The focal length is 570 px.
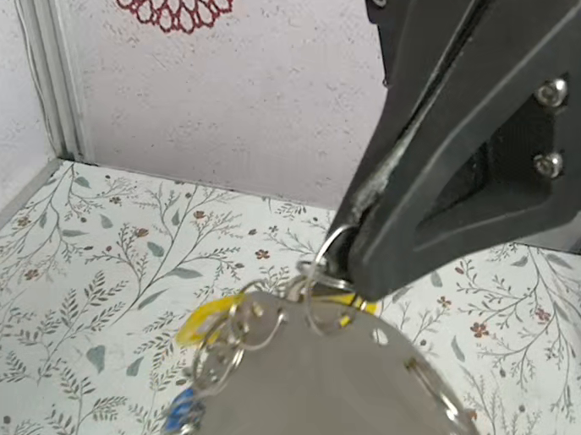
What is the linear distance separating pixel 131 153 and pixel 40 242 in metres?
0.223

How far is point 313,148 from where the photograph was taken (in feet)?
2.521

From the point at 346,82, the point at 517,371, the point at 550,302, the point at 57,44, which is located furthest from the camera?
the point at 57,44

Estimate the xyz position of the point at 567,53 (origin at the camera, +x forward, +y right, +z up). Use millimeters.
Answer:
(129, 64, 36)

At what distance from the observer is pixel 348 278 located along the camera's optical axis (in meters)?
0.131

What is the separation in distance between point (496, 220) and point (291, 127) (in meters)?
0.623

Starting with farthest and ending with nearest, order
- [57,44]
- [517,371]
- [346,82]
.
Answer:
[57,44], [346,82], [517,371]

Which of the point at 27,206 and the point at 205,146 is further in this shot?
the point at 205,146

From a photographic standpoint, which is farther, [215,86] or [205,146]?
[205,146]

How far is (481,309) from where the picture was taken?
24.19 inches

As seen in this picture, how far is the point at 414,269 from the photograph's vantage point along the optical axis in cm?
13.8

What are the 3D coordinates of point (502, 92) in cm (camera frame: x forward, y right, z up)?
(12.7, 4.8, 2.7)

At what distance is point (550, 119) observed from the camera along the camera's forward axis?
0.464ft

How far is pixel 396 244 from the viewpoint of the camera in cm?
13.0

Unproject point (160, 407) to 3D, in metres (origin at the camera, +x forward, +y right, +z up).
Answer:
(0.517, -0.117, -0.159)

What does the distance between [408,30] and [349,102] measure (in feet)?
1.903

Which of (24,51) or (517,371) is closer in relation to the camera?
(517,371)

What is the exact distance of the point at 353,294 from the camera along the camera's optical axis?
132mm

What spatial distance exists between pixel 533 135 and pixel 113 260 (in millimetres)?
574

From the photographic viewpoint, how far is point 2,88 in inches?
28.21

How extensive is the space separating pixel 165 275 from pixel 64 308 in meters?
0.106

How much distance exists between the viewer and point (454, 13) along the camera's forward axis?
0.142 meters

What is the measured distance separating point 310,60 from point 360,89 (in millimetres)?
71
